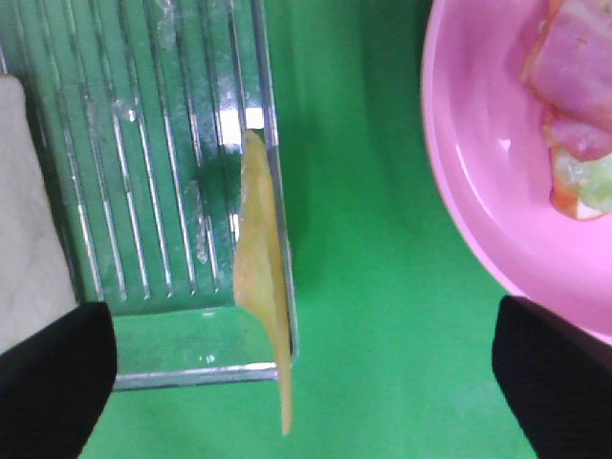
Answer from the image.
**Question:** Side offset from my fingertips to the sandwich @ <573, 125>? Round it. Don't use digits.
**Answer:** right by ten centimetres

**Question:** vertical distance from gripper axis to the sandwich @ <573, 125> (gripper frame)? Round it. Don't use digits.
**Answer:** up by four centimetres

**Question:** how far is the tray @ <144, 190> away from the gripper tips
Round it. Don't use digits.
**Answer:** twelve centimetres

**Question:** Which side would I find the cheese square @ <261, 257> on relative to my fingers, left or right?
**Answer:** left

**Question:** Given the gripper's current pointing direction, how far ahead of the fingertips is the sandwich @ <573, 125>? Round it. Don't use digits.
**Answer:** seven centimetres

**Question:** Side of the plate @ <479, 172> with respect to the end effector: left or right?
**Answer:** right

**Question:** Compute the lateral displacement of the bread slice @ <24, 221> from the center of the fingertips. Round it. Don't use digits.
**Answer:** left by eleven centimetres

